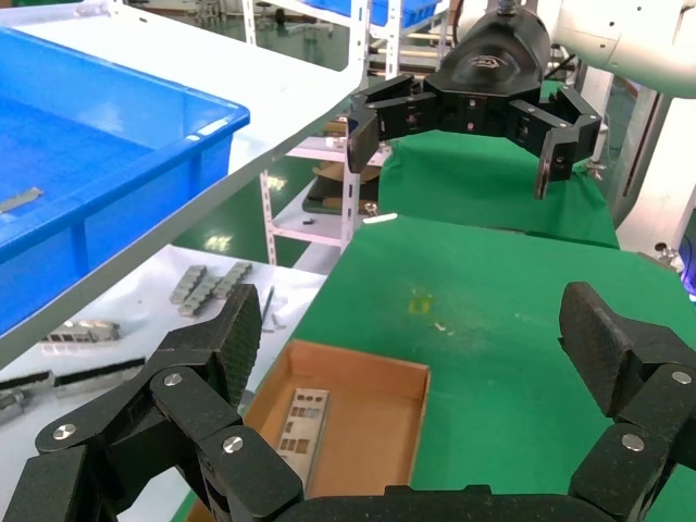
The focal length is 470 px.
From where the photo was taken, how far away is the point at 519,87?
0.300m

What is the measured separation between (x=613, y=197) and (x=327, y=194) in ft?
3.909

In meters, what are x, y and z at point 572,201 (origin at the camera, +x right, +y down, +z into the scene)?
(0.650, -0.172, 1.331)

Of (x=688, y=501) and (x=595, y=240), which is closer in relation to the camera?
(x=688, y=501)

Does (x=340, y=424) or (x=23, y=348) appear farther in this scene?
(x=340, y=424)

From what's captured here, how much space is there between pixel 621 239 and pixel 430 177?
3.224ft

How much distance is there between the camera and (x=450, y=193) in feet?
4.687

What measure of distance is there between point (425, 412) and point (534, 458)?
13.5cm

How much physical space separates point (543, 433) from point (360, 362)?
233mm

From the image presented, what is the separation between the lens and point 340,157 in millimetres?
1621

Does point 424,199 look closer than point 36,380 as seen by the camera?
No

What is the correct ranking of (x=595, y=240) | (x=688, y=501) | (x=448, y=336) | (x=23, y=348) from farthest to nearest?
(x=595, y=240)
(x=448, y=336)
(x=688, y=501)
(x=23, y=348)

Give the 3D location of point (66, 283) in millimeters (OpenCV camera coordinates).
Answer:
(-174, 14, 304)

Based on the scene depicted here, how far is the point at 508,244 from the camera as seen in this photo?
2.953ft

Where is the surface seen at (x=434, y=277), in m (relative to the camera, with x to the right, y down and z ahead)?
(0.149, 0.029, 0.804)

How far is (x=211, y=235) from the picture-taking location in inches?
91.24

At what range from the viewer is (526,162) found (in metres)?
1.315

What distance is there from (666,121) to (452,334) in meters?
1.453

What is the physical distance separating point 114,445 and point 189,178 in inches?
12.96

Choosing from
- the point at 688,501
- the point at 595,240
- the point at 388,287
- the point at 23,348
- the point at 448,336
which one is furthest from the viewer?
the point at 595,240

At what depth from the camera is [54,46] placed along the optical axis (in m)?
0.470

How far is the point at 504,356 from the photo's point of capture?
2.130 feet

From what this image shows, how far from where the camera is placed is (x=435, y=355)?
652 mm
